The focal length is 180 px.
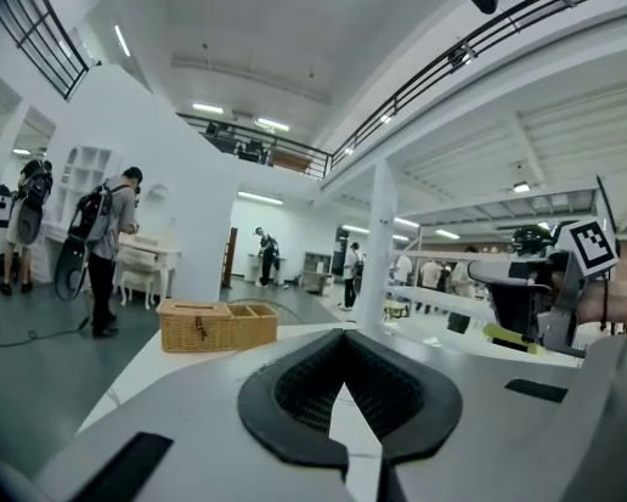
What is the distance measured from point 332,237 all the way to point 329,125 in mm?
3799

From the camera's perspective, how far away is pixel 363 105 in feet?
13.516

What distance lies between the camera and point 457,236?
5.037 m

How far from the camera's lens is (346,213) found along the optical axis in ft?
18.248

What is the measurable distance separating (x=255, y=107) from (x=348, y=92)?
376.5 cm

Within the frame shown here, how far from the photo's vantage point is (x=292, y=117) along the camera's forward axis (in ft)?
20.623

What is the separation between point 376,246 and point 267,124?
23.738ft

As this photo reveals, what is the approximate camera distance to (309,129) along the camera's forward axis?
22.746 feet

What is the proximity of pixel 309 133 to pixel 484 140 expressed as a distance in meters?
7.344

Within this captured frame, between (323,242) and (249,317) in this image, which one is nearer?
(249,317)

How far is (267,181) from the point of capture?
4.281 meters

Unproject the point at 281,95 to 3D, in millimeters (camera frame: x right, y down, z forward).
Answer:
(-1295, -5360, 5208)

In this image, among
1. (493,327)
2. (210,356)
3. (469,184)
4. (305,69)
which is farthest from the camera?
(305,69)

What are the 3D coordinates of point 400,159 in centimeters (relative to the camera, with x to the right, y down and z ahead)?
(113.5, -121.9, 210.1)

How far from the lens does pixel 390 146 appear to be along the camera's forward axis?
2024mm

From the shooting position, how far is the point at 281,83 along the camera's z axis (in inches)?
184.39

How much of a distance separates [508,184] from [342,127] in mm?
5038

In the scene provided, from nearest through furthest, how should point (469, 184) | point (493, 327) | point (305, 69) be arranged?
point (493, 327)
point (469, 184)
point (305, 69)

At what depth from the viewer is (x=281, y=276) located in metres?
5.107

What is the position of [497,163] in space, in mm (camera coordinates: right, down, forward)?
(2661, -1272, 1721)

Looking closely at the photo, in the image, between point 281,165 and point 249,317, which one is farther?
point 281,165

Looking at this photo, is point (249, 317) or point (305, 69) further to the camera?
point (305, 69)

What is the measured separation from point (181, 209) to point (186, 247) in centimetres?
51.6
